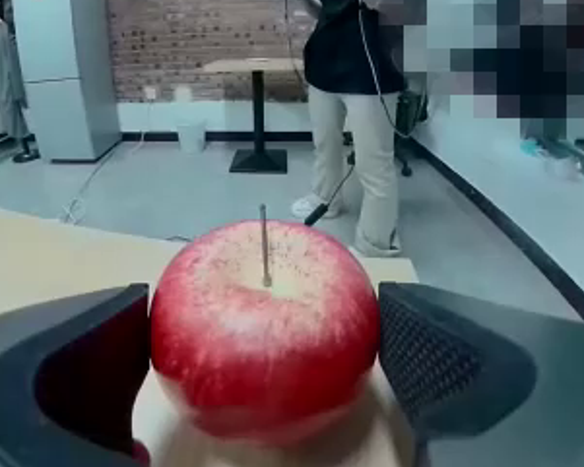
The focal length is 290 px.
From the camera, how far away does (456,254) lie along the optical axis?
54.48 inches

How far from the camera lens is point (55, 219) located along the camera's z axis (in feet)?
4.425

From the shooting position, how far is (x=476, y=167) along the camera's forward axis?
1.694 metres

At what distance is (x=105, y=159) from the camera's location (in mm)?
1966

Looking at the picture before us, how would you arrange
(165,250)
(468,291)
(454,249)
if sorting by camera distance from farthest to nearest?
(454,249) > (468,291) > (165,250)

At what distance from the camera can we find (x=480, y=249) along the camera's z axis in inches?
55.44

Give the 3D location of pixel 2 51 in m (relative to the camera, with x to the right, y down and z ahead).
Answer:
(-2.146, -1.192, 1.264)

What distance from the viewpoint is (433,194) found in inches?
71.35

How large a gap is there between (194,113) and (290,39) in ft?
3.369

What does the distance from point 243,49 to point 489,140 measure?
6.249ft

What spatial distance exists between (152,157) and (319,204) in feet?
4.580

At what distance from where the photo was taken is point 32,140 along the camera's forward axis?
1975 mm

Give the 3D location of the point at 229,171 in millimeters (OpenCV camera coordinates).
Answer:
(-421, -413, 1929)

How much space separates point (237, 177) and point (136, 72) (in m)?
1.341

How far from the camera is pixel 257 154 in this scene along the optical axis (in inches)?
79.37

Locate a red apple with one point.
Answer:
(266, 326)

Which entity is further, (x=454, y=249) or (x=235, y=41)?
(x=235, y=41)

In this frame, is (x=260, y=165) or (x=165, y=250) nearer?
(x=165, y=250)
